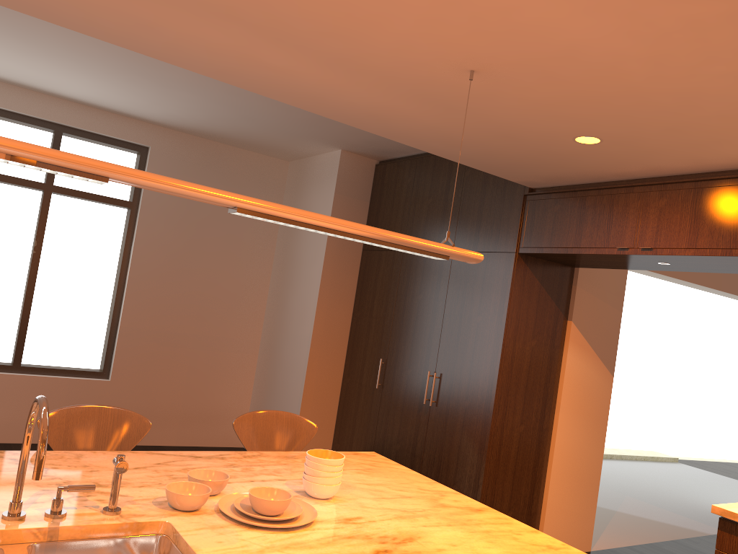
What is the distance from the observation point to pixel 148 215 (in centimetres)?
599

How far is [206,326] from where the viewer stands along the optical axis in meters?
6.32

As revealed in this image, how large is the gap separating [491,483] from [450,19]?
3.25 m

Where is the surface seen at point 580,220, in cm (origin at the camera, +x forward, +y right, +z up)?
(403, 133, 36)

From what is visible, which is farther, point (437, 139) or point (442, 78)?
point (437, 139)

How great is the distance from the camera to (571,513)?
4816 mm

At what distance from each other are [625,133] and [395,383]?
293cm

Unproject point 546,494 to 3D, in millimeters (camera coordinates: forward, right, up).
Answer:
(4671, 1298, -1588)

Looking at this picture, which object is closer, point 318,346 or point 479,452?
point 479,452

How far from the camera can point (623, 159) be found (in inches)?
134

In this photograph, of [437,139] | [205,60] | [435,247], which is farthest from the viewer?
[437,139]

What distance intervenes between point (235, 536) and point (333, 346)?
13.5ft

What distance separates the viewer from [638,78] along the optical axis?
93.6 inches

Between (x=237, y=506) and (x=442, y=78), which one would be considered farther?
(x=442, y=78)

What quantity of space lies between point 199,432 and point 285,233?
2.15m

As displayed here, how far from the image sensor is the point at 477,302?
15.2 ft

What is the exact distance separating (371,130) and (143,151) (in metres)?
3.25

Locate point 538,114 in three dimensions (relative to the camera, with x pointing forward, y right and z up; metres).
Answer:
(2.93, 0.78, 0.74)

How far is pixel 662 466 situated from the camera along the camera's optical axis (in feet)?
30.4

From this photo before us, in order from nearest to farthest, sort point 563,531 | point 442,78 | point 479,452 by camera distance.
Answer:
point 442,78 → point 479,452 → point 563,531

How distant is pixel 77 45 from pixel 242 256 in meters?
2.73

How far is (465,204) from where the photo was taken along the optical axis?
194 inches

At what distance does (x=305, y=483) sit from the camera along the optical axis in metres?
2.21
